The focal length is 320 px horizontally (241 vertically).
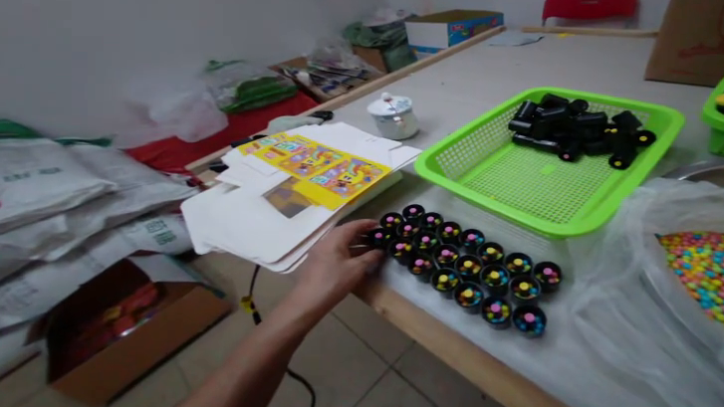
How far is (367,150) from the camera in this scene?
1.698 ft

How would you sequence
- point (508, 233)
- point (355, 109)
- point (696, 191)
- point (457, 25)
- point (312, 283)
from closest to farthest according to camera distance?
point (696, 191)
point (312, 283)
point (508, 233)
point (355, 109)
point (457, 25)

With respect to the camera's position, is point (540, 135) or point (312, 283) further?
point (540, 135)

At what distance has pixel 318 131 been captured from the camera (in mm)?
637

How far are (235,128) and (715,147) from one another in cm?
179.8

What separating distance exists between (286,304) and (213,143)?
157.2 centimetres

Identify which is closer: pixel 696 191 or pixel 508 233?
pixel 696 191

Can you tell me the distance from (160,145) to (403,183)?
1.45 metres

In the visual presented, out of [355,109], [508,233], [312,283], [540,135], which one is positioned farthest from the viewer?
[355,109]

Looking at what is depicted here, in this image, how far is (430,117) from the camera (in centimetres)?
67.5

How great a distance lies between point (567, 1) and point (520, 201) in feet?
5.21

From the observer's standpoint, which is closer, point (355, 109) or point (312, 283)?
point (312, 283)

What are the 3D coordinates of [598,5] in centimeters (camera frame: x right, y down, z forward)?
(104.2, -119.3, 105.1)

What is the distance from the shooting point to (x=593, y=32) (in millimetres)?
808

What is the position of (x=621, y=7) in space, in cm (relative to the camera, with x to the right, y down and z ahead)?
(113.0, -116.2, 100.7)

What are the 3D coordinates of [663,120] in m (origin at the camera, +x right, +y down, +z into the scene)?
(0.415, -0.145, 0.336)

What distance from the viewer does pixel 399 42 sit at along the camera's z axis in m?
1.71

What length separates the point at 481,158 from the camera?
1.629 ft

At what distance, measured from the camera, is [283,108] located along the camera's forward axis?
1641 mm

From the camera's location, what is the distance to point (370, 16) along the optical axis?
5.899ft

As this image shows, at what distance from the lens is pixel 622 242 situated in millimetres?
256

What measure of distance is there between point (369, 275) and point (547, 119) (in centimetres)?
39.3

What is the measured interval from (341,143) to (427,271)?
31.6 centimetres
